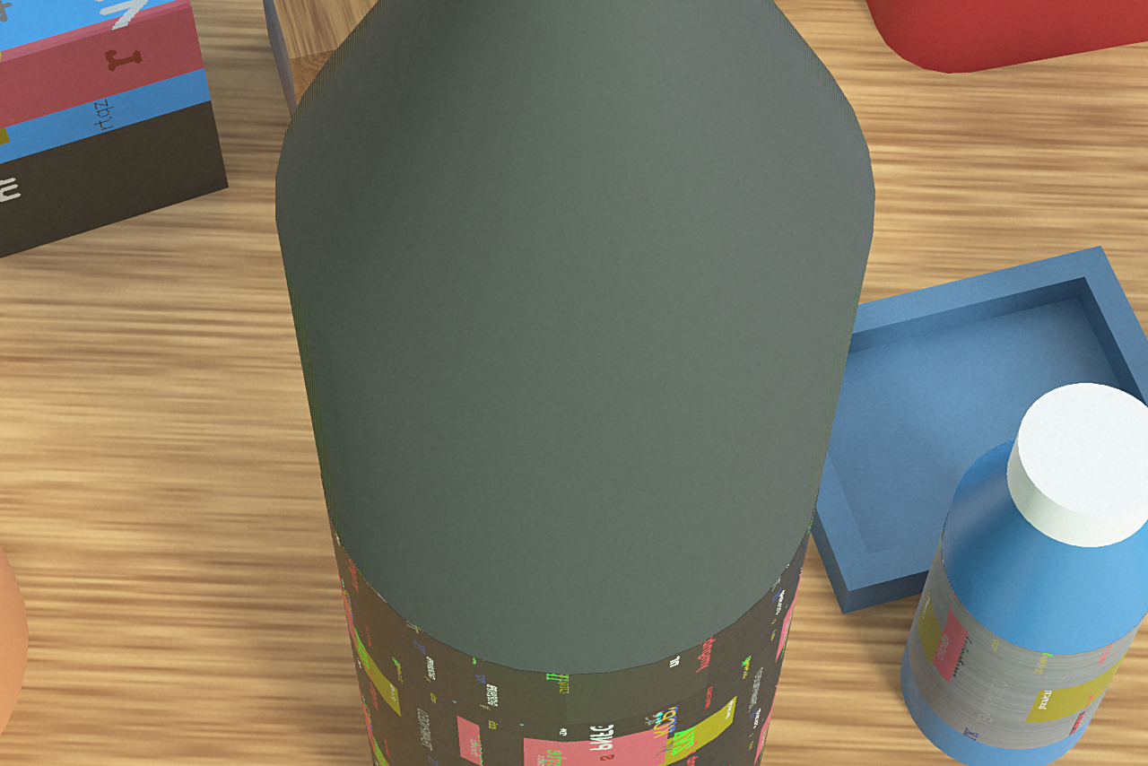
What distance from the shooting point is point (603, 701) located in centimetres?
38.9

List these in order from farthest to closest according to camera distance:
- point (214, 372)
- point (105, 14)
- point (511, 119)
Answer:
point (214, 372) > point (105, 14) > point (511, 119)

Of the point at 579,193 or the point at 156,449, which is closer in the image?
the point at 579,193

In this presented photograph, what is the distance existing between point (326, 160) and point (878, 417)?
289 mm

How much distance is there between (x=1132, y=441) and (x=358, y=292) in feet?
0.645

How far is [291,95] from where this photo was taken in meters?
0.605

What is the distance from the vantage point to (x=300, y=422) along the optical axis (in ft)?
1.908

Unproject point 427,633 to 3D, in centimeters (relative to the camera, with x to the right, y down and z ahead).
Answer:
(-2.5, 4.2, 38.2)

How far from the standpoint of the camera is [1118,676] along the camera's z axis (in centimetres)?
54.8

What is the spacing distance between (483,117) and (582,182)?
0.59 inches

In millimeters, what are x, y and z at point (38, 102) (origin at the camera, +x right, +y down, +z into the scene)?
(-132, -69, 561)

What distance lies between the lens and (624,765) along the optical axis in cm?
41.7

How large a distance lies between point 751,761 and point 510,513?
0.512 ft

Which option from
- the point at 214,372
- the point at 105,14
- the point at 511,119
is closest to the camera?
the point at 511,119

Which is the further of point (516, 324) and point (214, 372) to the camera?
point (214, 372)

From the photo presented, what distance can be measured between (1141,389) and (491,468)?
11.65 inches

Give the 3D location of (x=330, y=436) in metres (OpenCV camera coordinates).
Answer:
(-0.038, 0.008, 0.353)

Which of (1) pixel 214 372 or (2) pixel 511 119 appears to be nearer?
(2) pixel 511 119

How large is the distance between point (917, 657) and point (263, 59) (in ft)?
0.837

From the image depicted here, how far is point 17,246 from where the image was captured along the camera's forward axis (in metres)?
0.604

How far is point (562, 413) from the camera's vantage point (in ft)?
1.015

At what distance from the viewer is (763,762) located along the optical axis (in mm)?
535

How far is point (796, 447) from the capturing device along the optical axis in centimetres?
34.5
